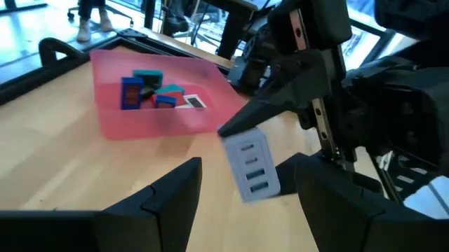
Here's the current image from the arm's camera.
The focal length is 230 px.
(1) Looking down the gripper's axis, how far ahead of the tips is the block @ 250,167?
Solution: The axial distance from the jaws to the block @ 250,167 is 32 mm.
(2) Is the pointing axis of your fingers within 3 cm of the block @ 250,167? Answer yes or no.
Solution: yes
